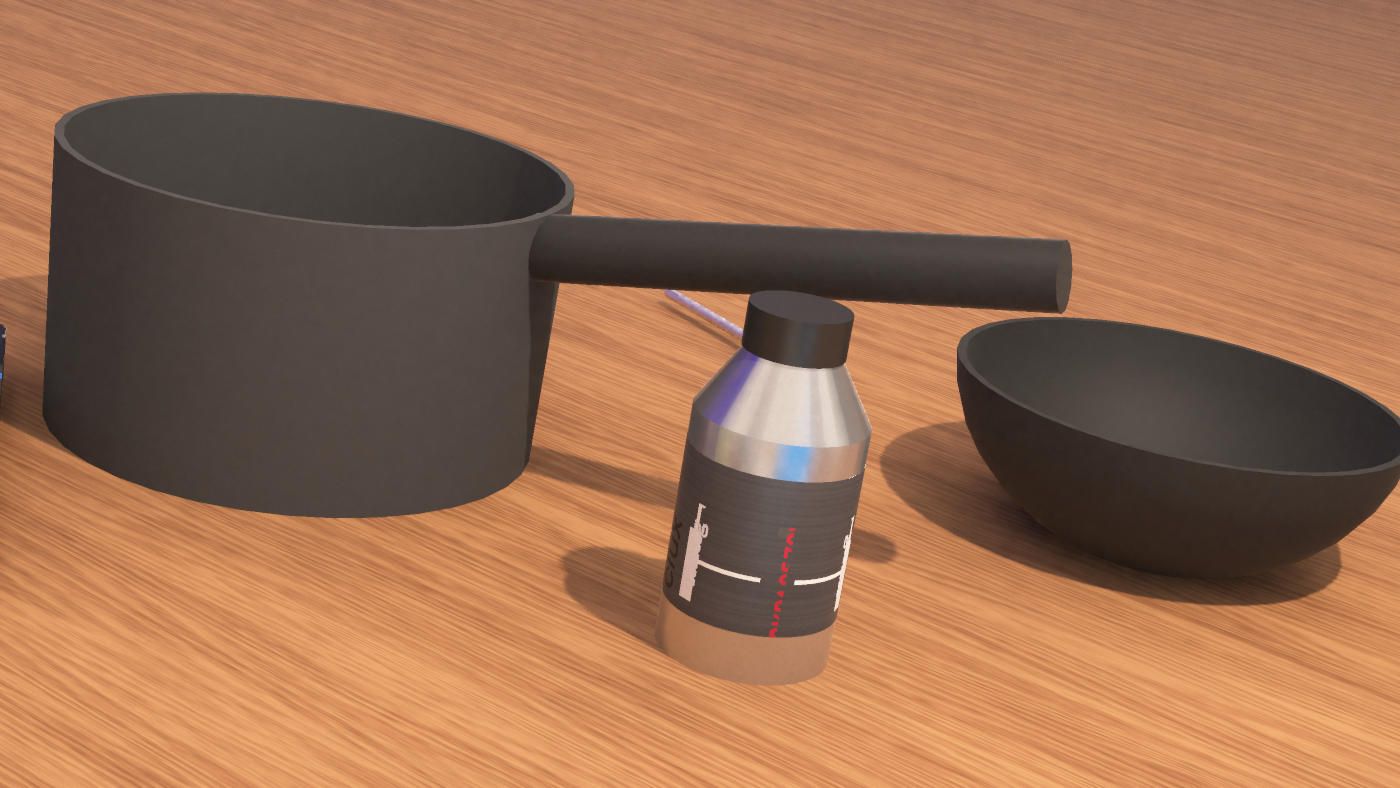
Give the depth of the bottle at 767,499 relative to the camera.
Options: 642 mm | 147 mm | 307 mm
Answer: 642 mm
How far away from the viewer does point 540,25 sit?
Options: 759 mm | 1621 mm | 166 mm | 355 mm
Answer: 1621 mm
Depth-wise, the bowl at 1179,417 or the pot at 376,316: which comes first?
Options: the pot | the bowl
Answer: the pot
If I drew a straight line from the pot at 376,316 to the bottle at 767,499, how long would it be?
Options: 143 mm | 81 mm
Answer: 143 mm
